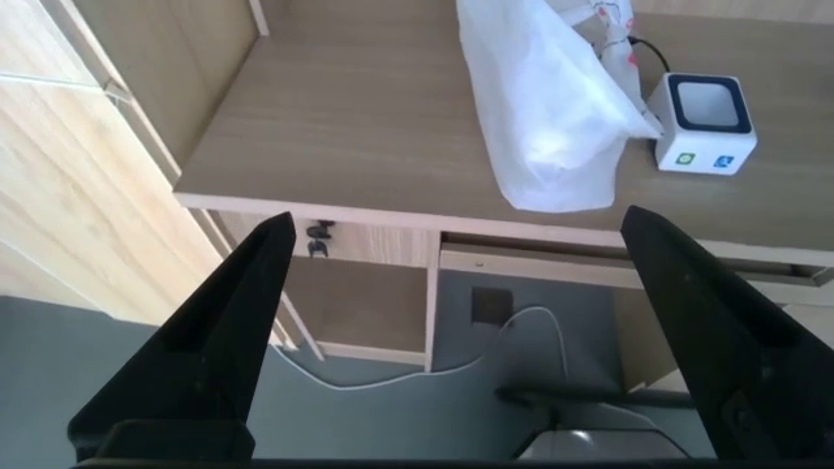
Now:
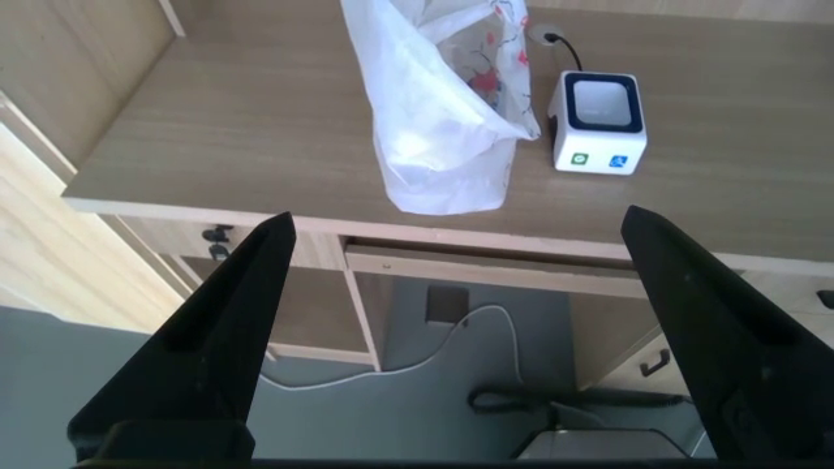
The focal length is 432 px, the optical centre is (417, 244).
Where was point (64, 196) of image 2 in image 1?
[175, 191]
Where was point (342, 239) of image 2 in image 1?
[441, 236]
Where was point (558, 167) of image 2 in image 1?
[661, 167]
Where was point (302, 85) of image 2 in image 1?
[393, 84]
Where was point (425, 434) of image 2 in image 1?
[478, 434]
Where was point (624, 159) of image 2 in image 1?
[730, 159]
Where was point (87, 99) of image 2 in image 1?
[189, 96]
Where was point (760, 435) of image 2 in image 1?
on the gripper
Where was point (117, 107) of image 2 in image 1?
[211, 104]
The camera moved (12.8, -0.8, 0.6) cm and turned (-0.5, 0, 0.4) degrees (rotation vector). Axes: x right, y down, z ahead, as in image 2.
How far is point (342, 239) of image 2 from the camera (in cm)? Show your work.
In image 1: (441, 236)
Lens distortion: small
Corrected for the turn = (441, 236) rotated by (0.5, 0, -0.4) degrees = (441, 232)
Parallax in x = 441 − 342 = 99 px
Pixels from centre = 441 − 417 = 24 px
Depth = (focal length × move right − pixels from centre × move ahead) / parallax = (432 × 12.8 − 24 × 0.6) / 99 = (5529.6 − 14.4) / 99 = 5515.2 / 99 = 55.7 cm
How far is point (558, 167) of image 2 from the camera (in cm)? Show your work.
In image 1: (661, 167)
Lens distortion: small
Corrected for the turn = (661, 167) rotated by (0.5, 0, -0.4) degrees = (661, 161)
Parallax in x = 661 − 558 = 103 px
Pixels from centre = 661 − 417 = 244 px
Depth = (focal length × move right − pixels from centre × move ahead) / parallax = (432 × 12.8 − 244 × 0.6) / 103 = (5529.6 − 146.4) / 103 = 5383.2 / 103 = 52.3 cm
